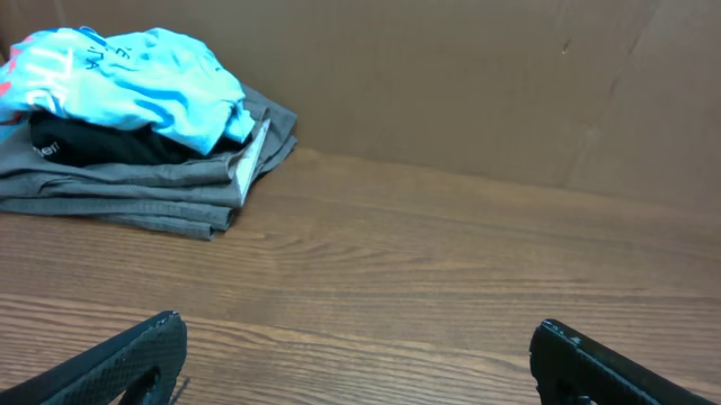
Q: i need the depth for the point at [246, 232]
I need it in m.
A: 0.397m
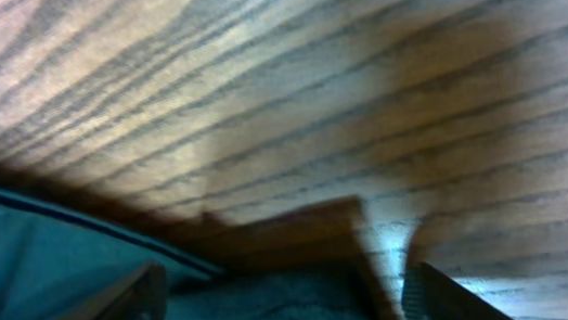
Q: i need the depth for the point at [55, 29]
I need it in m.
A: 0.110m
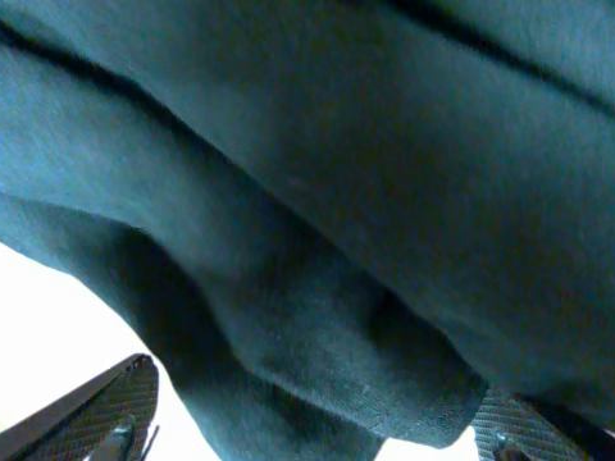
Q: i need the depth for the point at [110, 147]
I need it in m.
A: 0.083m
